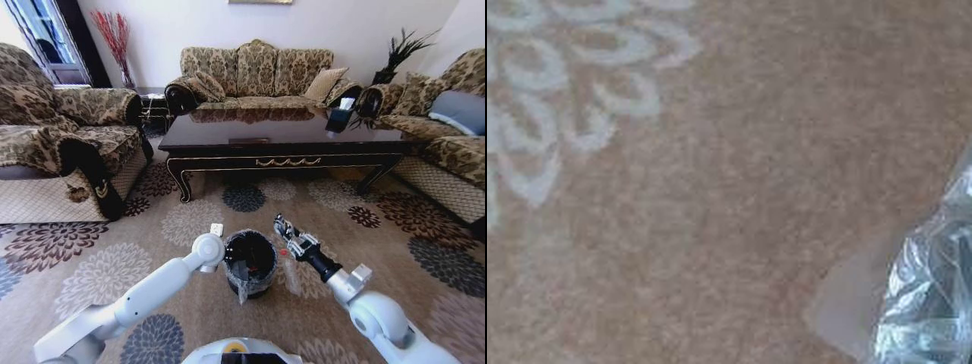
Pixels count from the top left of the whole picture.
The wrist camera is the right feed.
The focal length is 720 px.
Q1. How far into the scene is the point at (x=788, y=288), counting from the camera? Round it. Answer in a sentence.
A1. The distance from the camera to the point at (x=788, y=288) is 48cm.

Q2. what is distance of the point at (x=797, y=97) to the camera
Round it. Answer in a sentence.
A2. The distance from the camera to the point at (x=797, y=97) is 54cm.

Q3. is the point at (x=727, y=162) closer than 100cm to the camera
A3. yep

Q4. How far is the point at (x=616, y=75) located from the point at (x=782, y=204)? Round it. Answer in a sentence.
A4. The distance of the point at (x=616, y=75) from the point at (x=782, y=204) is about 16cm.

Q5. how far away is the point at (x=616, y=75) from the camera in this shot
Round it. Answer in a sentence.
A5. Looking through the camera, the point at (x=616, y=75) is about 56cm away.

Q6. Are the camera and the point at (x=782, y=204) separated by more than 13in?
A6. yep

